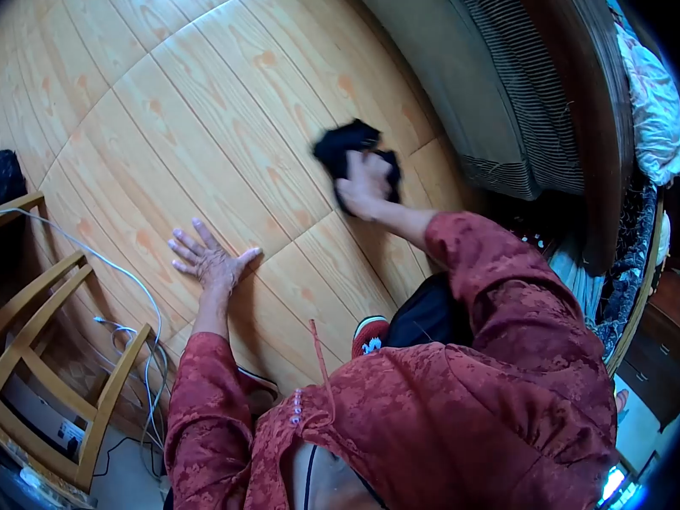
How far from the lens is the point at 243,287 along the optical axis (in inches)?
20.07

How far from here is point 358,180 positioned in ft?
1.389

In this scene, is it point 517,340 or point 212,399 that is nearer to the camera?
point 517,340

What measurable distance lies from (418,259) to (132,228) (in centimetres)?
63.8

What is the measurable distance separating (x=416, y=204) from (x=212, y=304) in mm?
460

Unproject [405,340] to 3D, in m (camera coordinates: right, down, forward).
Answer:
(0.098, 0.125, 0.362)

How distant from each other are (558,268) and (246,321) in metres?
0.653

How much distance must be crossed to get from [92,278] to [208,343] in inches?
14.75

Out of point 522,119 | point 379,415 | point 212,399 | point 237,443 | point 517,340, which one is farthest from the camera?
point 522,119

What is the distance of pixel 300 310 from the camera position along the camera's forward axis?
0.570 metres

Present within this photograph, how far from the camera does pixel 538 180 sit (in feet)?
1.163

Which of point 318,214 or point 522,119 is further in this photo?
point 318,214

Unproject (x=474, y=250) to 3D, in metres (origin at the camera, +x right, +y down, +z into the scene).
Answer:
(0.160, -0.005, 0.280)

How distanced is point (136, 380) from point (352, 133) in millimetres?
813

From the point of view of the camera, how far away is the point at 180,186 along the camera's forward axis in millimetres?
403

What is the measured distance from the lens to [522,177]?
37.4 cm

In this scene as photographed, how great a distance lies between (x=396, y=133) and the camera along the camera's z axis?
49.5 cm

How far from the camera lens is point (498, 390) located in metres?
0.119

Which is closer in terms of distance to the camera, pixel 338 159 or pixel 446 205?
pixel 338 159

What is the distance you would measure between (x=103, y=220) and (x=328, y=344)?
0.595m

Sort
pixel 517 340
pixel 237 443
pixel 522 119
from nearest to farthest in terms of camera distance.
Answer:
pixel 517 340 < pixel 237 443 < pixel 522 119

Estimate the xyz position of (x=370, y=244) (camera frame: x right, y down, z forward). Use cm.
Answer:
(6.7, -2.2, 56.9)

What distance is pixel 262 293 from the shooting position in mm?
528
